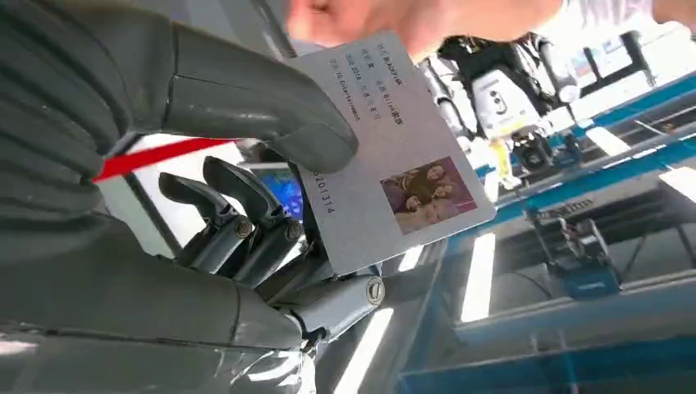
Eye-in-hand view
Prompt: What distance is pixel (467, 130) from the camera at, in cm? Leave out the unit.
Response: 211.2

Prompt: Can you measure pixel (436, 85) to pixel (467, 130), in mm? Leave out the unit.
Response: 321

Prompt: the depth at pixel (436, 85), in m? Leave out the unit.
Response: 2.081

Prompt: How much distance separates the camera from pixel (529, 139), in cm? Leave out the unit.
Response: 197.4

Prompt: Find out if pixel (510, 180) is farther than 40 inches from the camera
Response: yes

